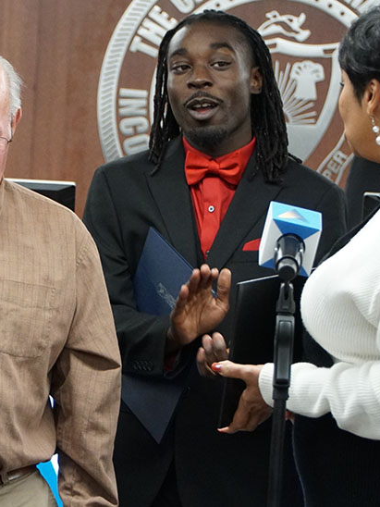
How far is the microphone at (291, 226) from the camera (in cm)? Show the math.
Edges: (289, 205), (274, 270)
Physical size across the view ~ 9.2 cm
Size in pixels = sqrt((289 - 274)**2 + (270 - 205)**2) = 67 px
Focal length ~ 1850 px
Depth = focal length * physical size / size in pixels = 1850 * 9.2 / 67 = 254.0 cm
